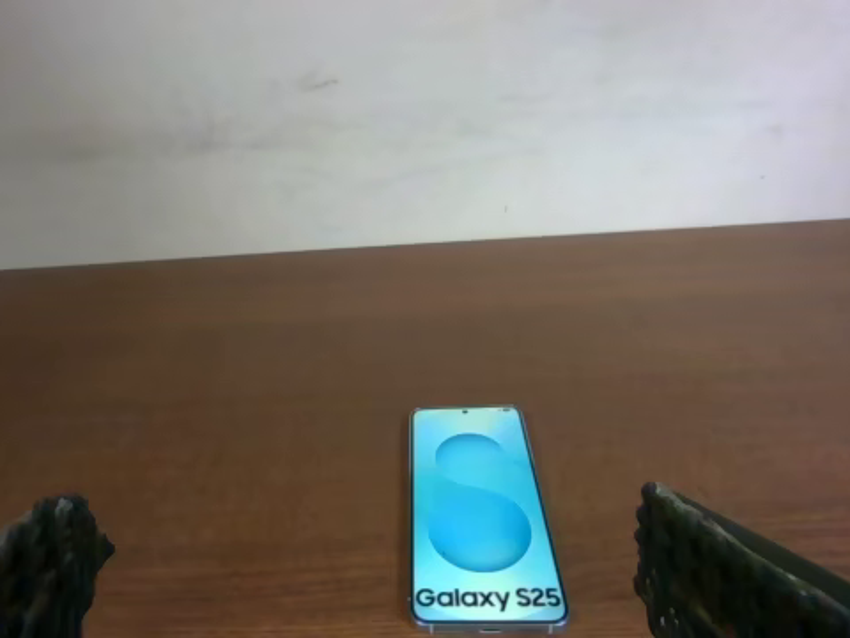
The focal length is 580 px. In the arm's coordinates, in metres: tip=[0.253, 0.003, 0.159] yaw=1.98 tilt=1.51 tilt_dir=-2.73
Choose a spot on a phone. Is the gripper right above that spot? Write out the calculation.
Phone: at (487, 587)
Going straight down, the gripper lands: below the picture
Offset right in the picture ≈ 0.042 m
Offset up in the picture ≈ 0.100 m
Picture right, in the arm's axes = (cos(yaw), sin(yaw)) = (cos(1.98), sin(1.98)) = (-0.398, 0.917)
Picture up, in the arm's axes = (-sin(yaw), cos(yaw)) = (-0.917, -0.398)
Move = offset right × picture right + offset up × picture up = 0.042 × (-0.398, 0.917) + 0.100 × (-0.917, -0.398) = (-0.108, -0.001) m
New position = tip + move = (0.253, 0.003) + (-0.108, -0.001) = (0.145, 0.002) m
Length of the move = √((-0.108)² + (-0.001)²) = 0.108 m
Lined up (within 0.02 m)? 0.108 ≥ 0.02, so no
